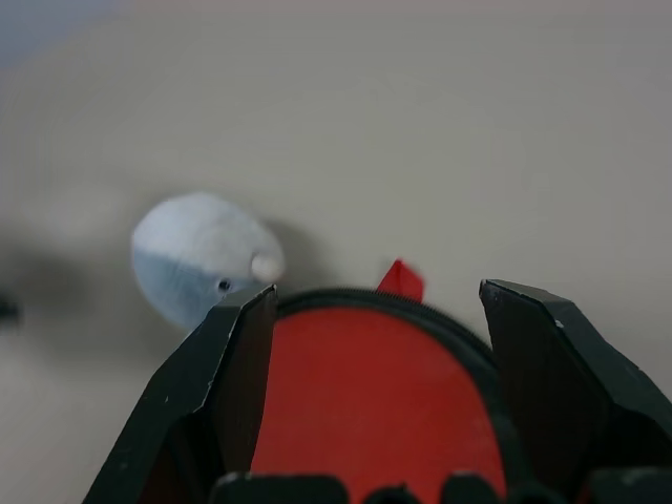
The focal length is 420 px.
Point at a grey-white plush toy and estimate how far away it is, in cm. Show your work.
Location: (200, 249)
Edge pixels: (140, 287), (255, 220)
Size in the image = sqrt((255 - 140)**2 + (287 - 220)**2) = 133 px
Actual size ~ 6.8 cm
Distance from the camera = focal length * actual size / size in the image = 420 * 6.8 / 133 = 21.5 cm
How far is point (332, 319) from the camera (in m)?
0.212
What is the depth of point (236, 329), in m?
0.073
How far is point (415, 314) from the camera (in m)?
0.204
